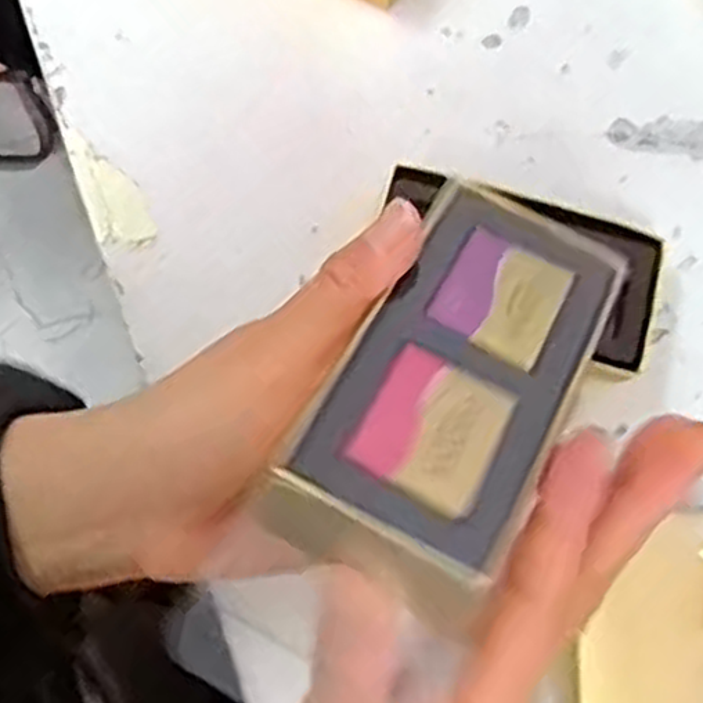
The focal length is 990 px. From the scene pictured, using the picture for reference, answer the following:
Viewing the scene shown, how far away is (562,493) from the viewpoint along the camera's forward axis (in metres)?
0.238

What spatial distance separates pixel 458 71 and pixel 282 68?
7.8 centimetres

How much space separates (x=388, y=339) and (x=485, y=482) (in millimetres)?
44

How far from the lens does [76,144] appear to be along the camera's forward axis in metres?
0.418

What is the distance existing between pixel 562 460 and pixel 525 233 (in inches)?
2.91

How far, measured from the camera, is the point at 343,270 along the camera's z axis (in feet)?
0.852

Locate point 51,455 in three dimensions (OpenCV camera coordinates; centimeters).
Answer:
(-8.4, 2.9, 27.7)

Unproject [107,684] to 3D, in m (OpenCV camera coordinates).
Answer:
(-0.107, 0.144, 0.439)

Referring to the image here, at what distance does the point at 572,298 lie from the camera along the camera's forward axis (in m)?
0.274

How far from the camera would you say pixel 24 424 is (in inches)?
11.43

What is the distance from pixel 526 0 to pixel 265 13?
11.9 cm

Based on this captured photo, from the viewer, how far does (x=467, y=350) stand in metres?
0.257

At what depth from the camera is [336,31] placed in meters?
0.434

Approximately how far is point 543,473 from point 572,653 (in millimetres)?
171

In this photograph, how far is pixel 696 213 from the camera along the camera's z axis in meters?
0.434

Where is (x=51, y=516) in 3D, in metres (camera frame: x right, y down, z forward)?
(-0.084, 0.046, 0.278)

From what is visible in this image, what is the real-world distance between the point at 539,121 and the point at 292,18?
0.391ft

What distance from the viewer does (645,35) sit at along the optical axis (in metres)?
0.444
